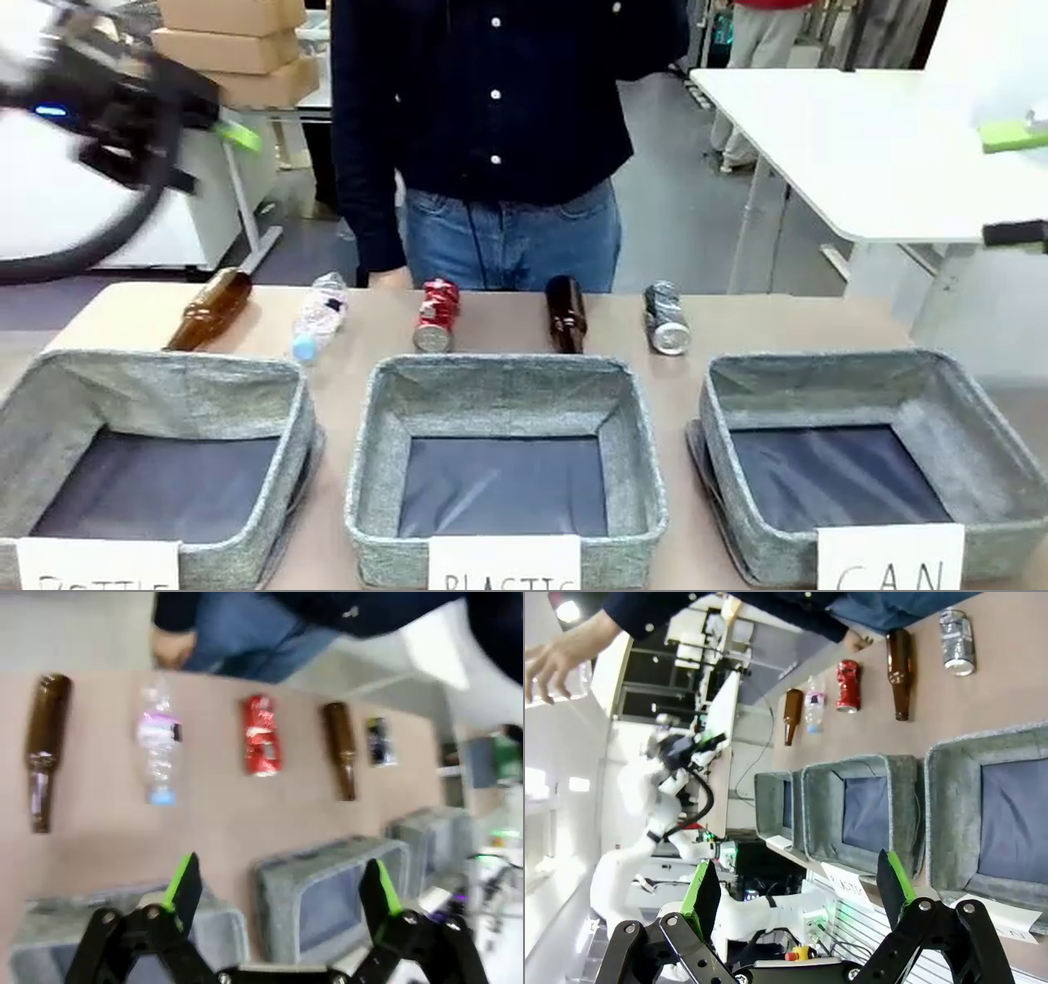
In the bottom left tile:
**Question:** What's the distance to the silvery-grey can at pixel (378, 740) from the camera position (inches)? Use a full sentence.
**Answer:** The camera sees the silvery-grey can at pixel (378, 740) at a depth of 24.5 inches.

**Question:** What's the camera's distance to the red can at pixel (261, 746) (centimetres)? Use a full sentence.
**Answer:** The red can at pixel (261, 746) is at a depth of 44.3 centimetres.

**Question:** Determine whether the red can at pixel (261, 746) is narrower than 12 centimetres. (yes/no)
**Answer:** Yes.

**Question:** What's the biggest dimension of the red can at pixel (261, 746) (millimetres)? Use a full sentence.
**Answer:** Measured end to end, the red can at pixel (261, 746) is approximately 129 millimetres.

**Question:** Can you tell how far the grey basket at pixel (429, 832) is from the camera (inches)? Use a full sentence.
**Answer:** The z-distance from the camera to the grey basket at pixel (429, 832) is 22.1 inches.

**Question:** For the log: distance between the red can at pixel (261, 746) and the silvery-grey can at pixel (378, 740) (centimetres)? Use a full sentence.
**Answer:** The red can at pixel (261, 746) and the silvery-grey can at pixel (378, 740) are 32.0 centimetres apart.

